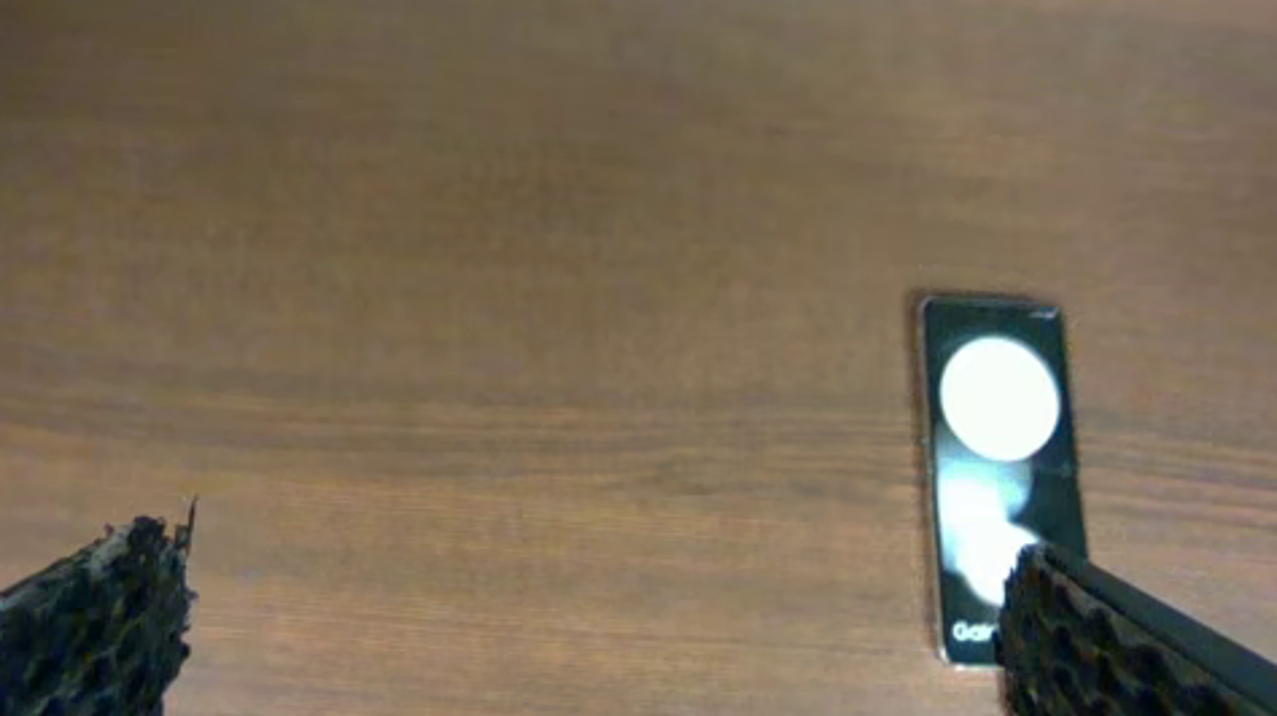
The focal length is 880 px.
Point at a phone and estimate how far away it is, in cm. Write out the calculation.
Pixel: (1000, 432)
Endpoints: (930, 483), (1075, 473)
Apparent span = sqrt((1075 - 930)**2 + (483 - 473)**2) = 145 px
Physical span ~ 7.1 cm
Distance from the camera = focal length * physical span / apparent span = 880 * 7.1 / 145 = 43.1 cm
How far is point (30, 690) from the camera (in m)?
0.07
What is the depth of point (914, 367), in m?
0.42
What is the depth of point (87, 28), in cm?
44.3
